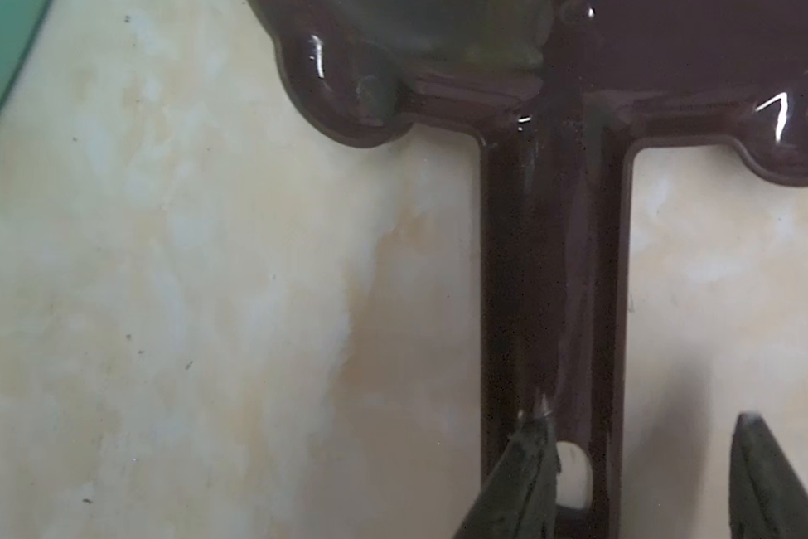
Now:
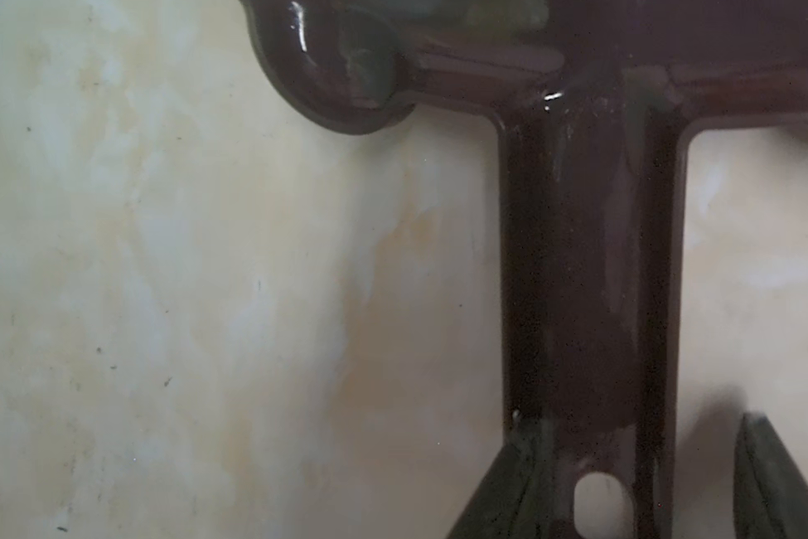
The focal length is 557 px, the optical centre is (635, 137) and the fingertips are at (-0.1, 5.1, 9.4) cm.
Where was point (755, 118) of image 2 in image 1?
[689, 139]
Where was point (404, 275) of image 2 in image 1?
[400, 269]
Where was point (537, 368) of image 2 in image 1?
[511, 351]
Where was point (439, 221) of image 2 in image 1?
[431, 222]
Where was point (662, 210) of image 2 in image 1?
[613, 216]
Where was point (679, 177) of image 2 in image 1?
[626, 188]
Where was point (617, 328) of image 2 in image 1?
[578, 317]
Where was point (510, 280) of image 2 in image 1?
[488, 276]
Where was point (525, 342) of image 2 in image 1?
[501, 330]
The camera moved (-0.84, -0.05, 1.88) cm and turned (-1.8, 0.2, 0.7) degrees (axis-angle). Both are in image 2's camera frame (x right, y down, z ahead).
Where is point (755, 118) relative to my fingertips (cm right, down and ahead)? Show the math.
Same point in image 1: (689, 139)
Lens distortion: small
Without the rotation = (689, 139) rotated by (1.8, -0.2, -0.7) degrees = (687, 121)
Shift in x = 687 - 755 = -68 px
Pixels from centre = 687 - 635 = 52 px
Depth = (focal length * move right - pixels from centre * move ahead) / shift = (557 * (-0.84) - 52 * 1.88) / (-68) = (-467.88 - 97.76) / (-68) = -565.64 / (-68) = 8.3 cm
Right of the camera = (x - centre x) * depth / focal length = (755 - 635) * 8.3 / 557 = 1.8 cm
Down from the camera = (y - centre y) * depth / focal length = (118 - 137) * 8.3 / 557 = -0.3 cm
Offset = (right, down, depth) - fingertips = (1.8, -0.3, 8.3) - (-0.1, 5.1, 9.4) = (1.9, -5.4, -1.1) cm
Between the fingers? no
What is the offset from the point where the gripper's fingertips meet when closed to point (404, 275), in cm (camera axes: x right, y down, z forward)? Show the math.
Same point in image 1: (400, 269)
Lens distortion: small, but non-square pixels can throw off triangulation
Depth by eye ≈ 11.5 cm
Right of the camera ≈ -4.8 cm
Down from the camera ≈ 2.7 cm
Offset = (right, down, depth) - fingertips = (-4.8, 2.7, 11.5) - (-0.1, 5.1, 9.4) = (-4.7, -2.4, 2.1) cm
Between the fingers? no
